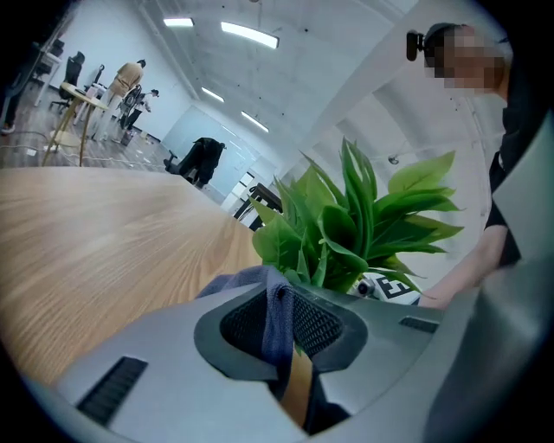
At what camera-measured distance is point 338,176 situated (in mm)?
4452

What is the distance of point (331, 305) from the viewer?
0.068 meters

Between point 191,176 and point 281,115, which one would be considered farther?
point 281,115

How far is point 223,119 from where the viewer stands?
4.199m

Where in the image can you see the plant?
(355, 226)

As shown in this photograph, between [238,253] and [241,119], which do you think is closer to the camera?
[238,253]

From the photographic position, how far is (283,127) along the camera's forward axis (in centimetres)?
412.9

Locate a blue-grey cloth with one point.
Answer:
(278, 317)

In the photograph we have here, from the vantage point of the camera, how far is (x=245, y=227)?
719 mm

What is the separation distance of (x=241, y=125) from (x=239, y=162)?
4.900ft

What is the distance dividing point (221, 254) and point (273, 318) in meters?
0.288

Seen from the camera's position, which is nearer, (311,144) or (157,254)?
(157,254)

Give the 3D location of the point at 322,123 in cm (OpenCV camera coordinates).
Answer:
(56.2, -120.3, 133.5)

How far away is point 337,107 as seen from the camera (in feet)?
3.260

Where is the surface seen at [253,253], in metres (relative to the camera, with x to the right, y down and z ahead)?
(-0.089, 0.122, 0.490)

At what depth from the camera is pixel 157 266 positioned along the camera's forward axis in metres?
0.160

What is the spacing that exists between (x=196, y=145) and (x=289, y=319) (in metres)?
2.073

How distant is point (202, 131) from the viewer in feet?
13.617

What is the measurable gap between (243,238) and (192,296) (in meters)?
0.391
